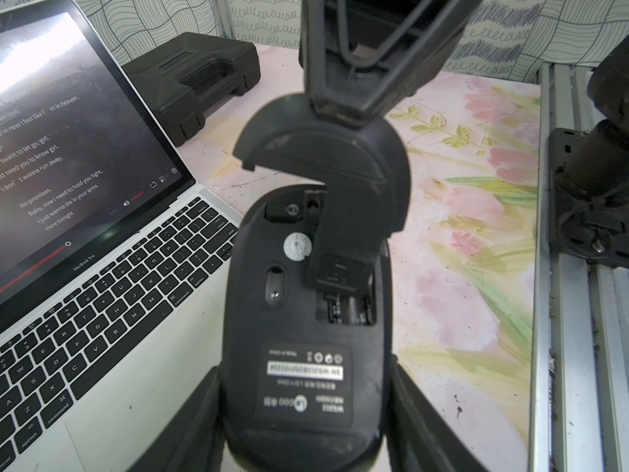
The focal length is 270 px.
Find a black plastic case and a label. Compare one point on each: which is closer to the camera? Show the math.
Black plastic case: at (200, 67), depth ≈ 43.9 cm
Label: at (305, 372), depth ≈ 7.9 cm
Compare the depths: 7.9 < 43.9
Answer: label
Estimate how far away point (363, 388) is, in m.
0.078
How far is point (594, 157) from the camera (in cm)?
26.4
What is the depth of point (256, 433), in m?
0.074
